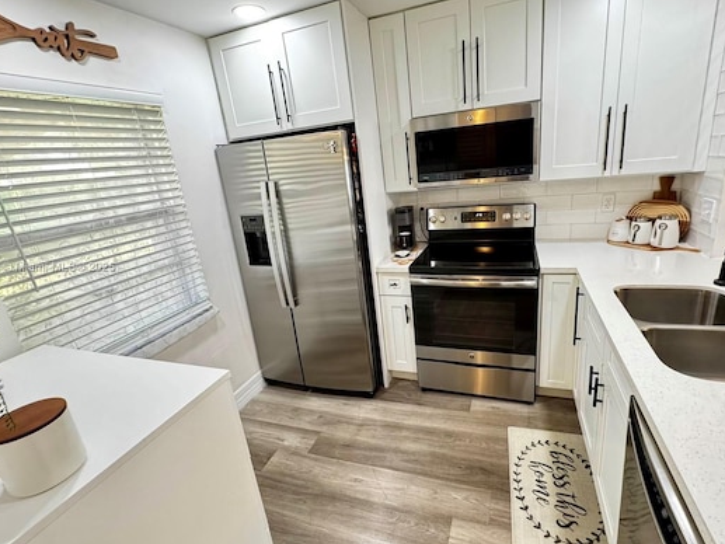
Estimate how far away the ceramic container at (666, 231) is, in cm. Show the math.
Edge pixels: (665, 216), (665, 249)
Physical size ≈ 19.1 cm
Size in pixels = 249 - 216 = 33 px
Focal length ≈ 360 px
Distance = focal length * physical size / size in pixels = 360 * 19.1 / 33 = 208.4 cm
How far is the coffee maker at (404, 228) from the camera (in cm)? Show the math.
Edge pixels: (402, 206), (404, 251)
Physical size ≈ 33.3 cm
Size in pixels = sqrt((404 - 402)^2 + (251 - 206)^2) = 45 px
Distance = focal length * physical size / size in pixels = 360 * 33.3 / 45 = 266.4 cm
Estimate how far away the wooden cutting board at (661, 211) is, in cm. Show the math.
Edge pixels: (631, 206), (689, 228)
Physical size ≈ 36.9 cm
Size in pixels = sqrt((689 - 631)^2 + (228 - 206)^2) = 62 px
Distance = focal length * physical size / size in pixels = 360 * 36.9 / 62 = 214.3 cm
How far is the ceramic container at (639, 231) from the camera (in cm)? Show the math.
Edge pixels: (641, 217), (641, 245)
Physical size ≈ 16.5 cm
Size in pixels = 245 - 217 = 28 px
Distance = focal length * physical size / size in pixels = 360 * 16.5 / 28 = 212.1 cm
